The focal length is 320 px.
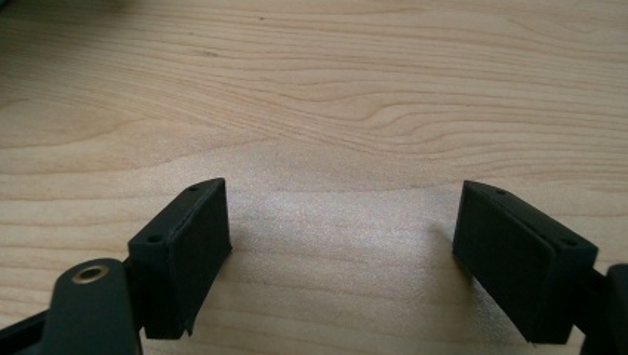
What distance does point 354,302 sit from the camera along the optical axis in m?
0.095

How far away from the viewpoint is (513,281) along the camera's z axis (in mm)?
68

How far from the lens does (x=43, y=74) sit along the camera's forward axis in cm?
14.2

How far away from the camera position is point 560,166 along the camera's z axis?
0.120 meters

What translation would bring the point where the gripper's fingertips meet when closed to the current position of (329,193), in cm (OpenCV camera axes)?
(-0.3, -0.1, 0.1)

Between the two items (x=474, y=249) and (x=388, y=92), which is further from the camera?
(x=388, y=92)

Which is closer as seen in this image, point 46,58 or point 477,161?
point 477,161

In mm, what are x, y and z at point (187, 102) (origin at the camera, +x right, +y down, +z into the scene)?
(-53, -31, 134)

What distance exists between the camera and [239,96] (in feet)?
0.447

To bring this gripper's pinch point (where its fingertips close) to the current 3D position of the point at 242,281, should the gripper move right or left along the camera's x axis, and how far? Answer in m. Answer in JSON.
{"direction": "left", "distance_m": 0.031}

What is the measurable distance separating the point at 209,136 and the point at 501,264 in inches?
4.12

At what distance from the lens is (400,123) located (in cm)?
12.9

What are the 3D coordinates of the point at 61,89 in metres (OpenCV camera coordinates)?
(-0.109, -0.038, 0.138)

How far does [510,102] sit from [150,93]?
15.3cm

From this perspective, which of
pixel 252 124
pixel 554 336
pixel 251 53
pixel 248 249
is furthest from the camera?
pixel 251 53

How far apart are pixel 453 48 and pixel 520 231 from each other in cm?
11.6

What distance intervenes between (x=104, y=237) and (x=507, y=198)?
0.119 m

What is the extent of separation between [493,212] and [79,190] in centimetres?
13.1

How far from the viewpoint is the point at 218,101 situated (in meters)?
0.135

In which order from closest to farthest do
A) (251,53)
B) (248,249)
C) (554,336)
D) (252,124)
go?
(554,336)
(248,249)
(252,124)
(251,53)

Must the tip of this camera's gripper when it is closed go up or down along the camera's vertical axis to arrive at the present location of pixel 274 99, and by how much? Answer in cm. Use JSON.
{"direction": "up", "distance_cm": 3.9}

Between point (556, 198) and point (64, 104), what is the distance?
7.68 inches

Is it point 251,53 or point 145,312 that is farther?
point 251,53

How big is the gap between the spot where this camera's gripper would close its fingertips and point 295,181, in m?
0.016

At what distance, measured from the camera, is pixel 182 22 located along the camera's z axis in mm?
161

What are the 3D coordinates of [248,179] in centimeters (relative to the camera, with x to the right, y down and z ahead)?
(-2.3, 0.1, 11.6)

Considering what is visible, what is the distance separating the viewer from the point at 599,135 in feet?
0.417
